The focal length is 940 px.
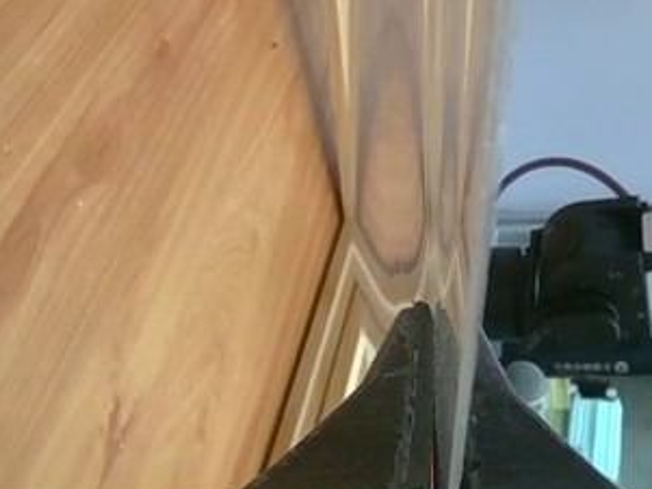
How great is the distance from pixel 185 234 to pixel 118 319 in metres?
0.046

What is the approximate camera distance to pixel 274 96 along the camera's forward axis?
0.372 m

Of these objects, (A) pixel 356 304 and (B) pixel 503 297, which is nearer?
(A) pixel 356 304

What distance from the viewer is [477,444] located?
0.089 meters

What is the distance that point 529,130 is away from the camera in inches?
35.64

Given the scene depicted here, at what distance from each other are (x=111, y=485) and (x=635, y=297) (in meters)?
0.377

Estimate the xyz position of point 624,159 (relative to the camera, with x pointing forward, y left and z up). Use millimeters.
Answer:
(908, -300, 86)

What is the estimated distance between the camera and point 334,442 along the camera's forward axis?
91 millimetres

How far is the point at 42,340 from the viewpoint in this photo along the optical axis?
0.747 ft

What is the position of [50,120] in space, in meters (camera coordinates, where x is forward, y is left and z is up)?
(0.231, 0.064, 0.030)

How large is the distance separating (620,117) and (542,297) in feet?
1.253

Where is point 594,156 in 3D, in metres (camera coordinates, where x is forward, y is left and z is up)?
(0.913, -0.270, 0.088)

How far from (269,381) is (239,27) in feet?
0.435

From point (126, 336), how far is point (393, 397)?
173 mm

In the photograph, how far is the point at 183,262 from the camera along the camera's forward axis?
29.5 centimetres

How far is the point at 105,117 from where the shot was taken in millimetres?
254

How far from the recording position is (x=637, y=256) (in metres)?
0.543

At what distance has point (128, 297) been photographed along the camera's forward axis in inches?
10.43

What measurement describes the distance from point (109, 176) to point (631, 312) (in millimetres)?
382
